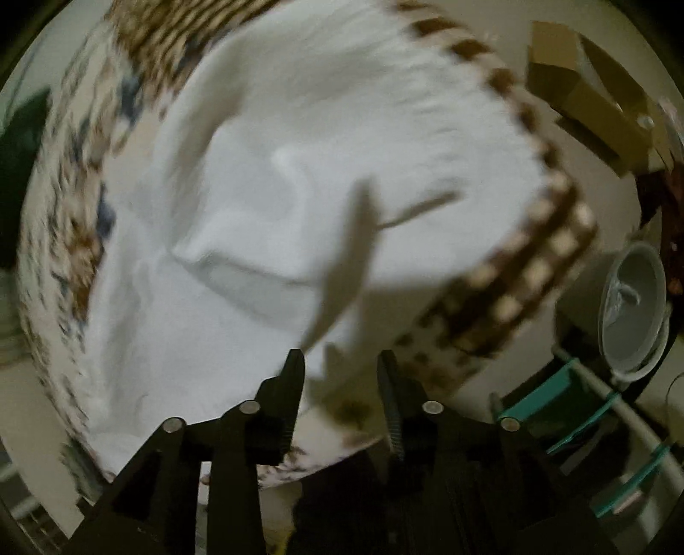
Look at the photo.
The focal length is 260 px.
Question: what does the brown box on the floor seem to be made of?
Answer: cardboard

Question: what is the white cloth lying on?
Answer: it's lying on a surface covered in floral and brown checked fabric.

Question: Depth reading at the spot at pixel x=299, y=179? Use cm. Just the number.
Answer: 15.4

Question: How far away does point x=487, y=438 sit from the point where this was shot? Use cm. Just the number.
Answer: 6.5

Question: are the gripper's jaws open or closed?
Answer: open

